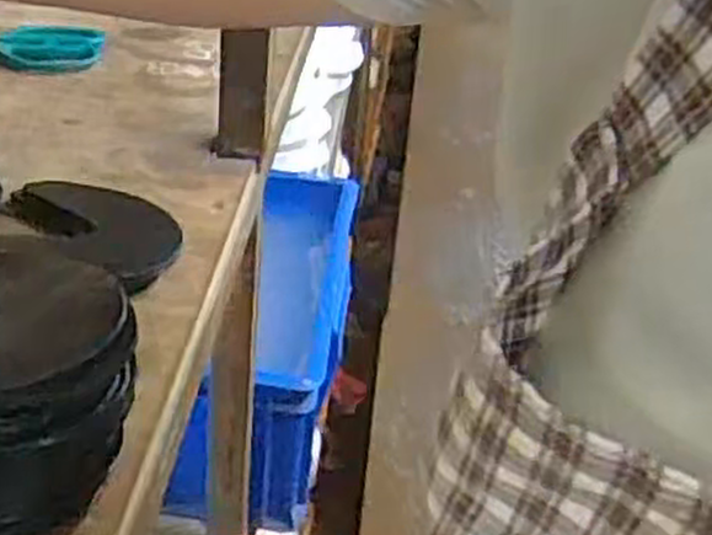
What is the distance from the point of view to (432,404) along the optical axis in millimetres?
2006

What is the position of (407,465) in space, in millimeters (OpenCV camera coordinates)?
(93, 374, 1948)

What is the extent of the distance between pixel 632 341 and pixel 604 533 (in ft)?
0.140

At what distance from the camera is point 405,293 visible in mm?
2148

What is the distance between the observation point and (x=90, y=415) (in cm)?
33.4

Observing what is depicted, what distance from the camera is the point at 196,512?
2.890ft

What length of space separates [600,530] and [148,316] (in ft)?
0.909

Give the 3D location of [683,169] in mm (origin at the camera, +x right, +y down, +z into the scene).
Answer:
(73, -23, 230)

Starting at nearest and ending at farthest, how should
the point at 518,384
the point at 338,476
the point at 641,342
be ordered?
1. the point at 518,384
2. the point at 641,342
3. the point at 338,476

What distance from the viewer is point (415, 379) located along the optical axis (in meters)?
2.037

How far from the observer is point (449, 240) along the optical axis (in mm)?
2247

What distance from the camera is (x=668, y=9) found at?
23.8cm

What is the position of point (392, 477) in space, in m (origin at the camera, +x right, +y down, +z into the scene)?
(0.065, 0.393, 1.923)

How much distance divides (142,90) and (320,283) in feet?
1.104

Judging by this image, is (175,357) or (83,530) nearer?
(83,530)

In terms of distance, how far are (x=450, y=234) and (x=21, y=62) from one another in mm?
1638

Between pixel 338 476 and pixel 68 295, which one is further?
pixel 338 476

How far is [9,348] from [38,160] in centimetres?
27.1

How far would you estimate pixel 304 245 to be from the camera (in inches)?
39.16

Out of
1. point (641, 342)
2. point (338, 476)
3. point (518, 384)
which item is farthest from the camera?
point (338, 476)

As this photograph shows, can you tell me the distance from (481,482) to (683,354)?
5.5 centimetres

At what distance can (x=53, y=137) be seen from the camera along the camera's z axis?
61.1 centimetres

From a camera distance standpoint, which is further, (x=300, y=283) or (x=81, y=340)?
(x=300, y=283)
